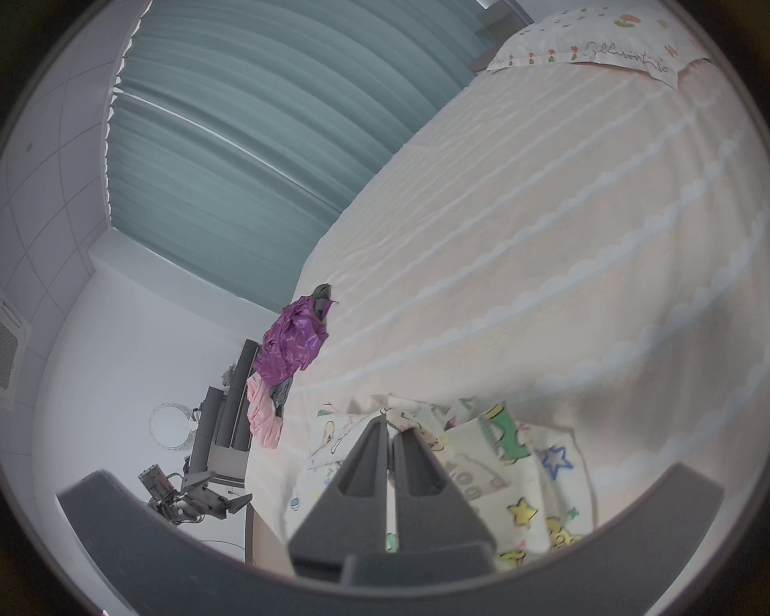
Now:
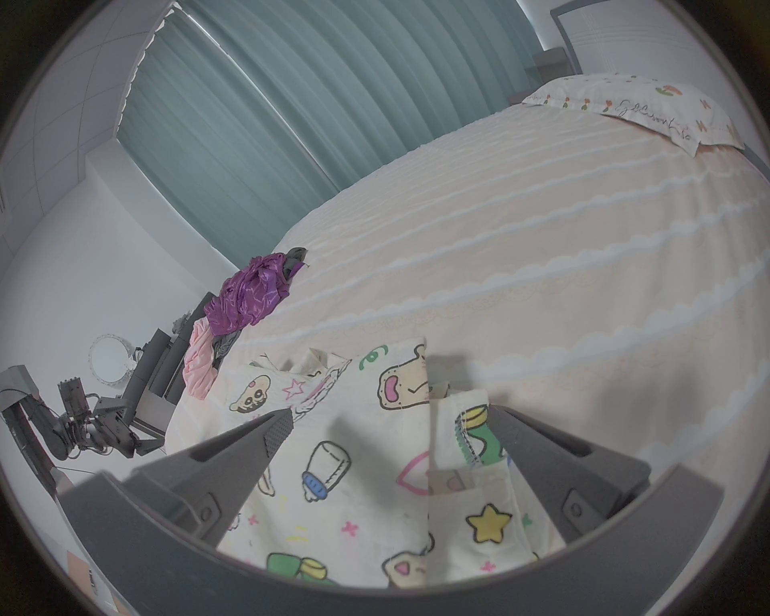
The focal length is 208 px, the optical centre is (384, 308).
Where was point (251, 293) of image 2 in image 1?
[292, 342]
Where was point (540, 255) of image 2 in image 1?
[560, 264]
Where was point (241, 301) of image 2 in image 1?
[285, 351]
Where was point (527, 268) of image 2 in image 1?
[551, 281]
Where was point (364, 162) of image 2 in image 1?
[355, 176]
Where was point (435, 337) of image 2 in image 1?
[479, 367]
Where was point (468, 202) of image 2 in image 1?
[474, 209]
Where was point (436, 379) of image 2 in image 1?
[489, 407]
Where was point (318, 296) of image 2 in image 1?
[358, 335]
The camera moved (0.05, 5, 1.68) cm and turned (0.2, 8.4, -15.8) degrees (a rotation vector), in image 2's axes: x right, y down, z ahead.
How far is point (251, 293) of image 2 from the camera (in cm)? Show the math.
Same point in image 1: (292, 342)
Lens distortion: too large to triangulate
Depth by eye ≈ 48.7 cm
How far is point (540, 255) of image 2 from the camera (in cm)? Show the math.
Same point in image 1: (560, 264)
Lens distortion: too large to triangulate
Depth by eye ≈ 15.8 cm
